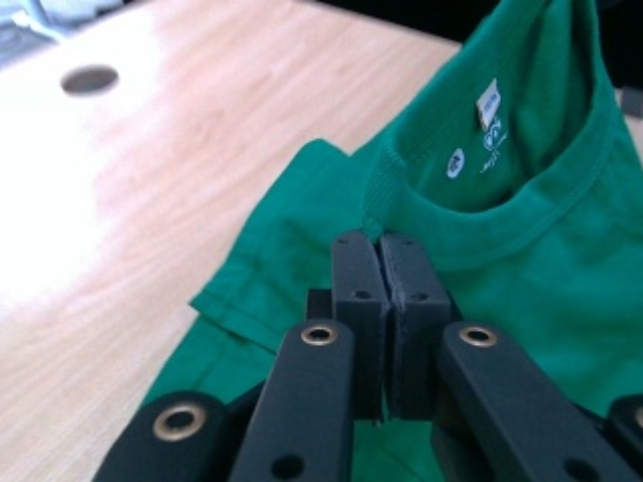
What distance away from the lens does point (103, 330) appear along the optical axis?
0.286m

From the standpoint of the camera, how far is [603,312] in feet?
0.861

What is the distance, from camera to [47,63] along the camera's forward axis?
0.526 metres

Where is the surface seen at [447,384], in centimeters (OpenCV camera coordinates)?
(2.2, 2.5, 7.6)

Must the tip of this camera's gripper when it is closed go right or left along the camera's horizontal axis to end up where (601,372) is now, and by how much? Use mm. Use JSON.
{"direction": "right", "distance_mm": 151}

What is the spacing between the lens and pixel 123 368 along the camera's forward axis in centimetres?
26.9

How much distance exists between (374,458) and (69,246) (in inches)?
10.53

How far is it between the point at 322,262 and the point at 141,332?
0.415 feet

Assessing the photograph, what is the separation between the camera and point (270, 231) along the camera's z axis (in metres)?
0.319

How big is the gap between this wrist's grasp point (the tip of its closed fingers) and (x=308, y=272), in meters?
0.189

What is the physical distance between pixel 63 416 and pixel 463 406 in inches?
10.22

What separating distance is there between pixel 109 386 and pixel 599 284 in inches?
12.21

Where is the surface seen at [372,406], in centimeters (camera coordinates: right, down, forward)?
(1.0, 3.3, 8.6)

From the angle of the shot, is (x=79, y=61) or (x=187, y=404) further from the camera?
(x=79, y=61)

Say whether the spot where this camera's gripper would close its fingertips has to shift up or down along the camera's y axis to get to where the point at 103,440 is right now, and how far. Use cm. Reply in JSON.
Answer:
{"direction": "down", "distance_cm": 10.1}

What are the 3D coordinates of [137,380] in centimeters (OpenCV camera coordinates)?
(-11.0, 8.4, 26.3)

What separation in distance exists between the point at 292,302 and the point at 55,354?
15.0 centimetres

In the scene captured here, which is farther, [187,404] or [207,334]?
[207,334]

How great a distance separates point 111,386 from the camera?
26.1 cm

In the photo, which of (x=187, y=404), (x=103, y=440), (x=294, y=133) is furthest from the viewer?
(x=294, y=133)

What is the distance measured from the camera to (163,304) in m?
0.299

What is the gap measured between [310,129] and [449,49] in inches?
10.14

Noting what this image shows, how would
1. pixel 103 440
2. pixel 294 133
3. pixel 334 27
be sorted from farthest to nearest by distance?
pixel 334 27 → pixel 294 133 → pixel 103 440

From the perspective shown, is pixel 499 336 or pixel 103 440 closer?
pixel 499 336

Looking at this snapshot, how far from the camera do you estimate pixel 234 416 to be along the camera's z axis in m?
0.064

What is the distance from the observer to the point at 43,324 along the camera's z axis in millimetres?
289

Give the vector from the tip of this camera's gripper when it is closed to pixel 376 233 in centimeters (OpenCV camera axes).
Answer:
(0.4, -1.0, 2.0)
